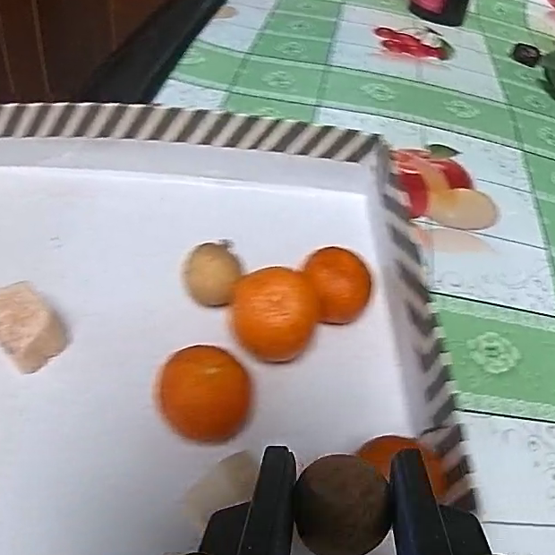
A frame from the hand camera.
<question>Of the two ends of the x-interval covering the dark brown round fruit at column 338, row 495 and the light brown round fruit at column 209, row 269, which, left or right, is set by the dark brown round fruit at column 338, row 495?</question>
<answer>Right</answer>
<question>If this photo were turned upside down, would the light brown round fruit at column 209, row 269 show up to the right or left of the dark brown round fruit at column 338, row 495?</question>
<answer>Right</answer>
